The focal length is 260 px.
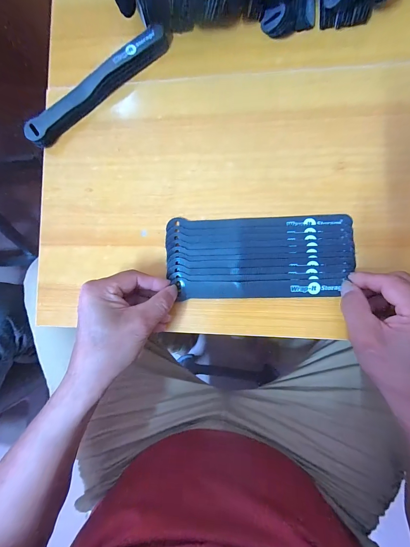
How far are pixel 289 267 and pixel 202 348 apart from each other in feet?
1.91

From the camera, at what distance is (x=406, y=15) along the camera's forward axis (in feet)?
0.96

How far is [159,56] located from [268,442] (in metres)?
0.52

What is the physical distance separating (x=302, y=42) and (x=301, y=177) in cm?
15.7

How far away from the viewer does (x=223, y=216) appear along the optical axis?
303 millimetres

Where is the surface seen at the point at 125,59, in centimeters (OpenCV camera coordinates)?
(-9.3, -24.9, 30.5)

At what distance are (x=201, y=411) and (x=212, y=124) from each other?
390 millimetres

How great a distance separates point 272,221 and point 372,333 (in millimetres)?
146

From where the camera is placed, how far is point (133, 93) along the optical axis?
1.048 ft

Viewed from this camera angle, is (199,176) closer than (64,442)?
No

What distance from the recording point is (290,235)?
0.944 feet

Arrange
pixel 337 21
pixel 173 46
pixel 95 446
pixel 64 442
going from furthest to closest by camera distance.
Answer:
pixel 95 446 > pixel 173 46 > pixel 337 21 > pixel 64 442

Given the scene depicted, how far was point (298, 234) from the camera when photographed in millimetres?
286

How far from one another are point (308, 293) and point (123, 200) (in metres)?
0.24

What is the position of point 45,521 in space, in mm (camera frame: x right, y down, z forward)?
(-147, 229, 242)

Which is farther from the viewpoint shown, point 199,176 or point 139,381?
point 139,381

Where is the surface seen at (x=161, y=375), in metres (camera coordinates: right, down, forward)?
(-0.066, 0.156, 0.401)

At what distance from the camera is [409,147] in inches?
11.21

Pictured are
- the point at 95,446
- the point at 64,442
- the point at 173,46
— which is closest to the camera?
the point at 64,442

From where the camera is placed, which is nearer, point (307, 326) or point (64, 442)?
point (64, 442)

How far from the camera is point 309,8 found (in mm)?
283

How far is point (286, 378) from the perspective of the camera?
0.40 m

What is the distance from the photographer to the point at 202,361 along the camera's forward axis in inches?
30.89
